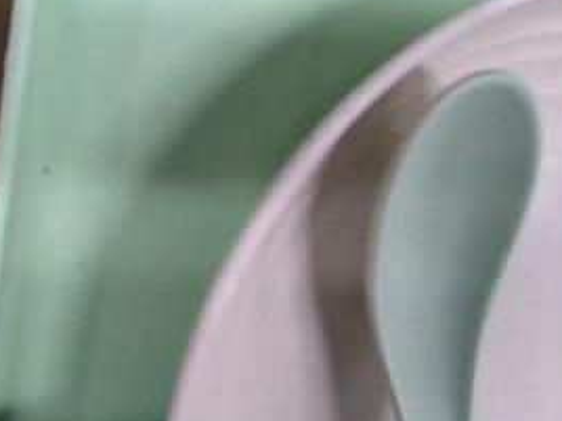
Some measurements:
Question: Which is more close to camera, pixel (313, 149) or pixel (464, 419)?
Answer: pixel (313, 149)

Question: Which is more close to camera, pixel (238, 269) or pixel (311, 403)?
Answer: pixel (238, 269)

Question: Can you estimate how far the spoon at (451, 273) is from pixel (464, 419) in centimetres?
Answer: 3.1 centimetres

